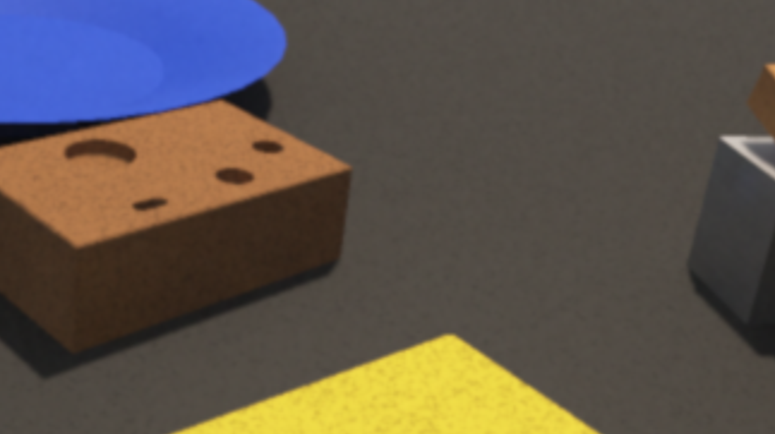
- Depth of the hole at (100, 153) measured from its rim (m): 0.004
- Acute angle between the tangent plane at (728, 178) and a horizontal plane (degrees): 90
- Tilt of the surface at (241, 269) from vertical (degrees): 0
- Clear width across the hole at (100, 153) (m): 0.018
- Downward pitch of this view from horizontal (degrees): 25
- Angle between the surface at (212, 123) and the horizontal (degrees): 0
